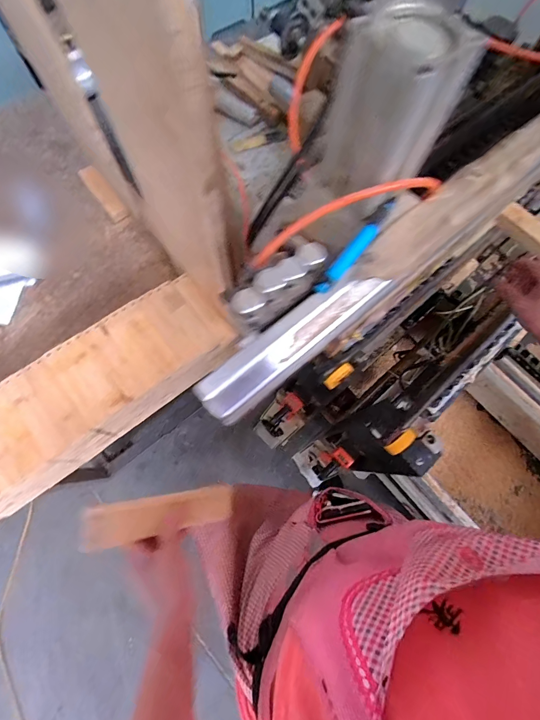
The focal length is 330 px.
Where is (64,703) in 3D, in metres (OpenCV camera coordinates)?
(-0.671, 1.119, 1.155)

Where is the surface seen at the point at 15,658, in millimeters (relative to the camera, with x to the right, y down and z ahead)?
(-835, 977, 1161)

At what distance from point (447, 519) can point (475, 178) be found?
1.061 meters

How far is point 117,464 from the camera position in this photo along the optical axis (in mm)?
1241

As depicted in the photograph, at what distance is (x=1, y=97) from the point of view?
1485mm

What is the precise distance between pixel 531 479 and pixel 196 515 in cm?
154.3

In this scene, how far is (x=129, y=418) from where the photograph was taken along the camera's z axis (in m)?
0.685

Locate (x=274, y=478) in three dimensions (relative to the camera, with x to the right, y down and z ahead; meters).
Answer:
(0.022, 0.494, 1.406)

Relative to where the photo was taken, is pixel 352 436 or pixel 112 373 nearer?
pixel 112 373

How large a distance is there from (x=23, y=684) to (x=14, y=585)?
30.2cm

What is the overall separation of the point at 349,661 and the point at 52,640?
1.485 m

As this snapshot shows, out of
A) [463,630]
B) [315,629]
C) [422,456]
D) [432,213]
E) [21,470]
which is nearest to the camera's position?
[463,630]

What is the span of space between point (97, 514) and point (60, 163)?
99.9 centimetres

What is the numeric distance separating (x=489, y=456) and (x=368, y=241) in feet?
4.903

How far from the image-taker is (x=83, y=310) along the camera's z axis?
32.86 inches

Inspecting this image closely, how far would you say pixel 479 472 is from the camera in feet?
4.494

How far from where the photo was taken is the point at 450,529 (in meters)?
0.265

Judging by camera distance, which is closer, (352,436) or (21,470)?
(21,470)

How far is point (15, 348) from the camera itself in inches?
31.56

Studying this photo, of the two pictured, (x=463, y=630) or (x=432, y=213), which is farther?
(x=432, y=213)

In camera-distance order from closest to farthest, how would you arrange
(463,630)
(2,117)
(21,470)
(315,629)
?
(463,630), (315,629), (21,470), (2,117)

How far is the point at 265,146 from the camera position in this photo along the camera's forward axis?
29.27 inches

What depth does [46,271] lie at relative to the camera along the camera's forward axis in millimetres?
852
